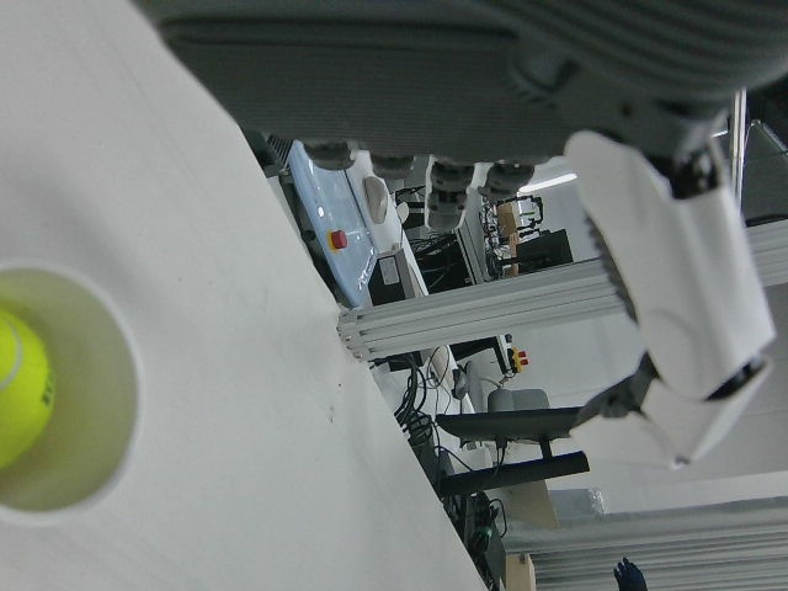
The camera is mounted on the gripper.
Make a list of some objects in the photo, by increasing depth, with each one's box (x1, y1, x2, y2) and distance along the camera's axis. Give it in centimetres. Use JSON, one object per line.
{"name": "yellow tennis ball", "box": [0, 309, 54, 469], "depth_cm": 23.1}
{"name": "white cup", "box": [0, 263, 140, 526], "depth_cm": 24.3}
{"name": "red emergency stop button", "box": [329, 230, 348, 251], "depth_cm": 85.4}

